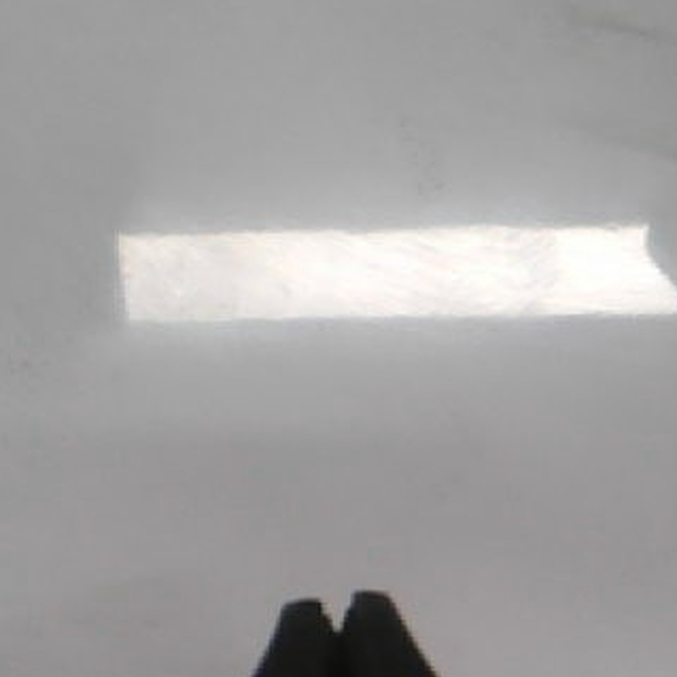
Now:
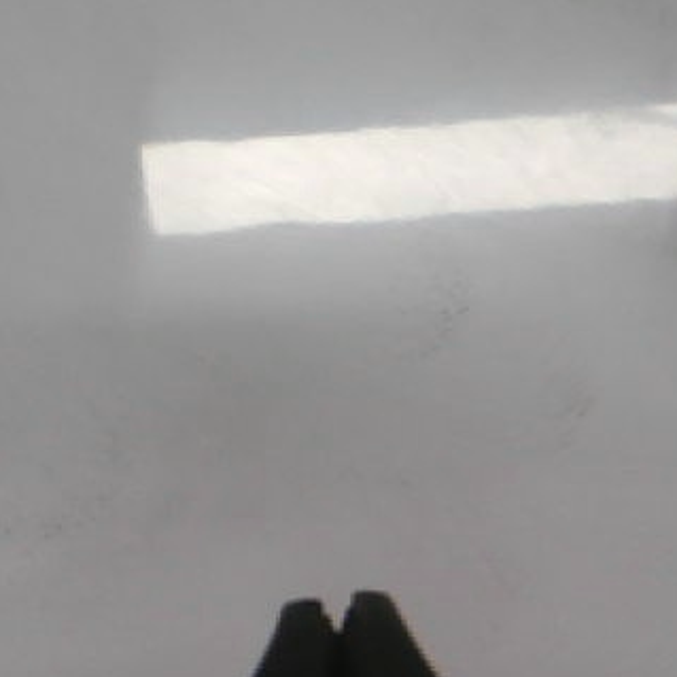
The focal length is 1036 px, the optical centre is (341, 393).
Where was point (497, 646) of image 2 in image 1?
[455, 497]
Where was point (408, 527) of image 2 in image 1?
[373, 382]
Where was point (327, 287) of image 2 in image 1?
[308, 159]
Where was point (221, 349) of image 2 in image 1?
[200, 209]
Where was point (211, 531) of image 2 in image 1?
[177, 377]
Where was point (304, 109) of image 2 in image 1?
[295, 0]
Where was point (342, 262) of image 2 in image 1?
[323, 137]
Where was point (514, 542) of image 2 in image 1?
[476, 401]
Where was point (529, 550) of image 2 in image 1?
[491, 409]
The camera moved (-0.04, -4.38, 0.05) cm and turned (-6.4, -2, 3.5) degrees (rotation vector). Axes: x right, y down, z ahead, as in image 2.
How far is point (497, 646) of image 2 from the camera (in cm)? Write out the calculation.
Match in image 1: (455, 497)
Lens distortion: small
With the camera's turn undone = (455, 497) rotated by (6.4, 2, -3.5) degrees = (494, 373)
Shift in y = 373 − 646 = -273 px
Pixels from centre = 373 − 393 = -20 px
Depth = (focal length × move down − pixels from centre × move ahead) ÷ shift = (1036 × (-4.38) − (-20) × 0.05) ÷ (-273) = (-4537.68 − (-1)) ÷ (-273) = -4536.68 ÷ (-273) = 16.6 cm
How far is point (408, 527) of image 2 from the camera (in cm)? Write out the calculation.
Match in image 1: (373, 382)
Lens distortion: small
With the camera's turn undone = (373, 382) rotated by (6.4, 2, -3.5) degrees = (405, 263)
Shift in y = 263 − 527 = -264 px
Pixels from centre = 263 − 393 = -130 px
Depth = (focal length × move down − pixels from centre × move ahead) ÷ shift = (1036 × (-4.38) − (-130) × 0.05) ÷ (-264) = (-4537.68 − (-6.5)) ÷ (-264) = -4531.18 ÷ (-264) = 17.2 cm
